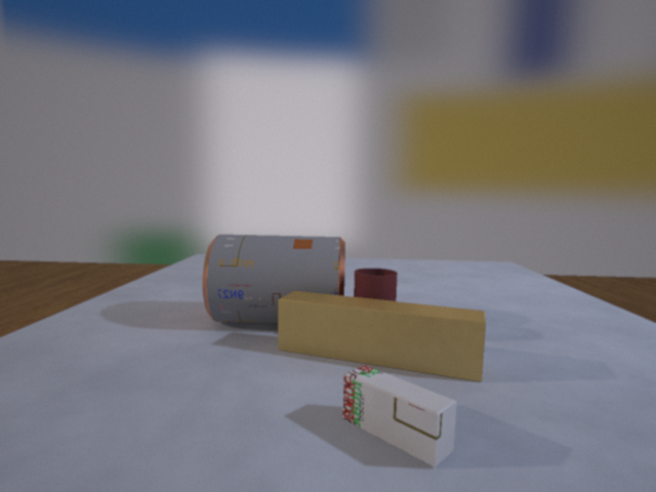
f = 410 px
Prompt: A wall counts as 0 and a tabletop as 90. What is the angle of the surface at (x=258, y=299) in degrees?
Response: Approximately 14 deg

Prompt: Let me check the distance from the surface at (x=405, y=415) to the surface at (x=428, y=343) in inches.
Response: Approximately 3.3in

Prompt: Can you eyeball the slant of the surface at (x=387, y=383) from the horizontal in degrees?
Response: Approximately 0 deg

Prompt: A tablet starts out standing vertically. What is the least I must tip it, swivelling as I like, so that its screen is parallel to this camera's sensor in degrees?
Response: Approximately 8 deg

